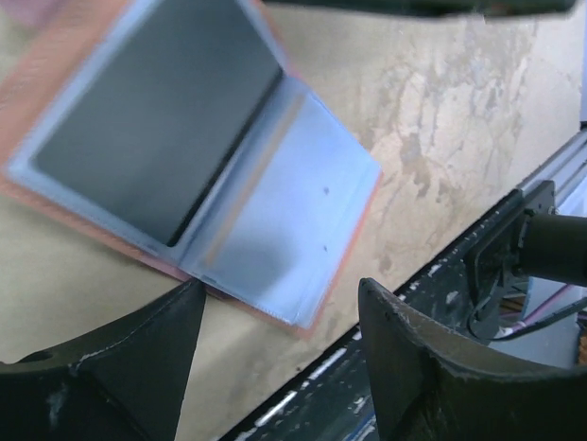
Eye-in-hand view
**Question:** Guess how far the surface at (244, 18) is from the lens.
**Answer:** 138 millimeters.

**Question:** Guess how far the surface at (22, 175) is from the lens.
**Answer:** 106 millimeters.

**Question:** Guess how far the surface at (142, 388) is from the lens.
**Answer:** 88 millimeters.

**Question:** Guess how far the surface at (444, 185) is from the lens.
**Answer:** 275 millimeters.

